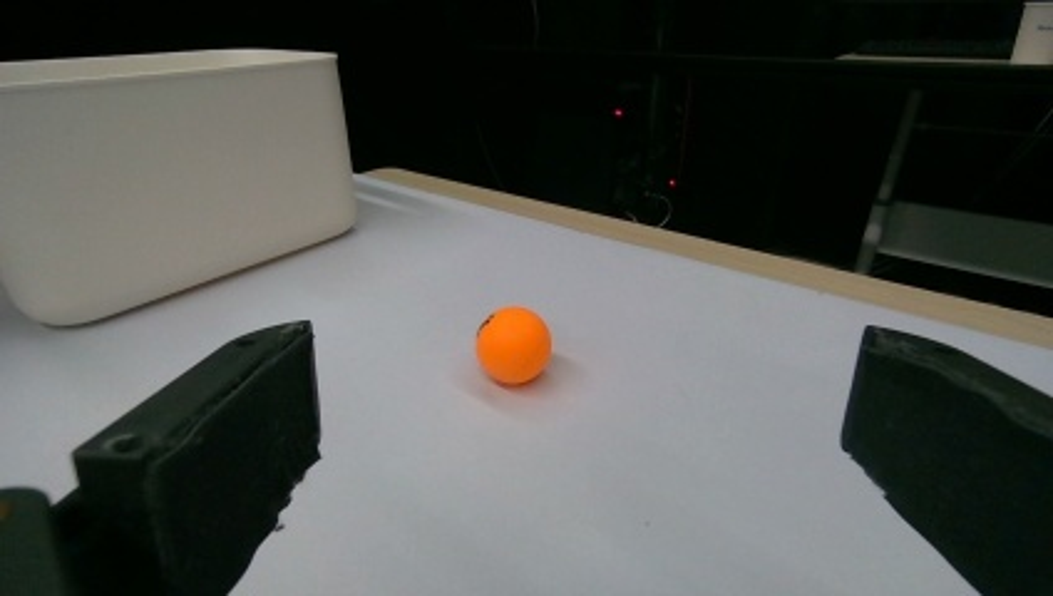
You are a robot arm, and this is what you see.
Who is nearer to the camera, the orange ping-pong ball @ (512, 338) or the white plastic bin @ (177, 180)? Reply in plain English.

The orange ping-pong ball is the nearer one.

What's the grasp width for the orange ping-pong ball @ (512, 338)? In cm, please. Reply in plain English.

About 3.6 centimeters, judging by the image.

